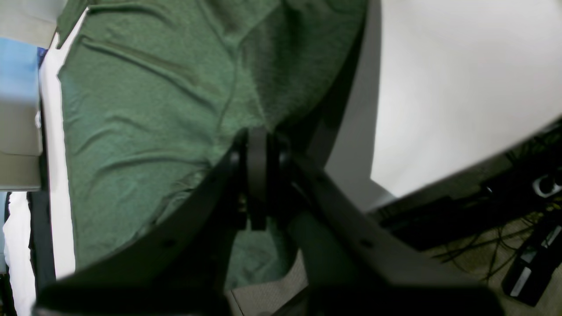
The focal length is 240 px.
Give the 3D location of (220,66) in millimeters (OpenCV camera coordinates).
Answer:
(-59, -91, 237)

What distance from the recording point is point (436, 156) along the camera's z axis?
0.135m

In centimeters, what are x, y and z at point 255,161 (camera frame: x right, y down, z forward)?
(-1.0, 0.1, 9.3)

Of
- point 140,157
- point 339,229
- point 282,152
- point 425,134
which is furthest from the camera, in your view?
point 140,157

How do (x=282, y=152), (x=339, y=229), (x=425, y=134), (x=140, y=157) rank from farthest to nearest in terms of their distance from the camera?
(x=140, y=157) > (x=425, y=134) > (x=282, y=152) > (x=339, y=229)

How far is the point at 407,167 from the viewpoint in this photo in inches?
5.61

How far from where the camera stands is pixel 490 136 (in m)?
0.122

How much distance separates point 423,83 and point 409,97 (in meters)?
0.010

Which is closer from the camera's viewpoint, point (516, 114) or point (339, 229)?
point (339, 229)

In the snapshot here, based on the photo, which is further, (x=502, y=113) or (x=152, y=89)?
(x=152, y=89)

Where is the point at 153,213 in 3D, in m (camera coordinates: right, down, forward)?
(-0.151, 0.065, 0.287)

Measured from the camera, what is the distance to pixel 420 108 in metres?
0.141

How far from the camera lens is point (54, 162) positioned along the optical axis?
562mm

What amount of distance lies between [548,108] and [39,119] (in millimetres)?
979

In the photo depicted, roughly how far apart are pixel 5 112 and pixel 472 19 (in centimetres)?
97.5

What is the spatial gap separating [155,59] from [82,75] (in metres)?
0.279

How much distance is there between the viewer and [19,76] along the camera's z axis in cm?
67.8

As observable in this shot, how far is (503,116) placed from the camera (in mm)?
119

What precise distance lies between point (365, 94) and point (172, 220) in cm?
14.1

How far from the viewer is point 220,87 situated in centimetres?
23.4

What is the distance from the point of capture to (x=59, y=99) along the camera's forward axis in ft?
1.848

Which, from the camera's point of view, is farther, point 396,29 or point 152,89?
point 152,89
